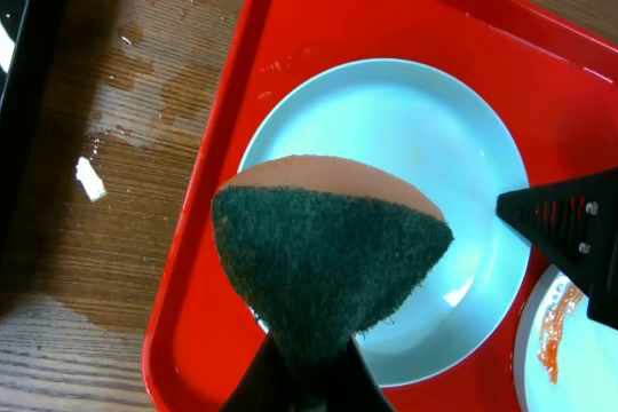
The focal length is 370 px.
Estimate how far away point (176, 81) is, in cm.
20.3
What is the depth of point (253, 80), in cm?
21.1
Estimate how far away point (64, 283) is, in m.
0.192
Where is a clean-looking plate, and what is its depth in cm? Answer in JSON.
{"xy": [385, 113], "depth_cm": 22.7}
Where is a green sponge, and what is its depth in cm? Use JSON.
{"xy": [329, 253], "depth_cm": 6.9}
